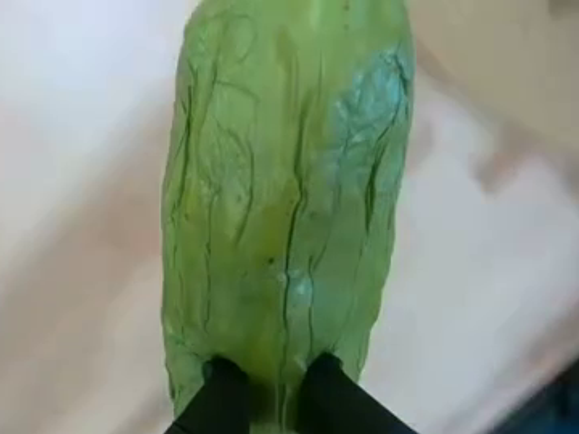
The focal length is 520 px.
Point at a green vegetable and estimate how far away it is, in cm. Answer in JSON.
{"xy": [291, 127], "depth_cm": 8.4}
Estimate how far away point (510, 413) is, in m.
0.28
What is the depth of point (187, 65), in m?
0.10
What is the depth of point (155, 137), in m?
0.23
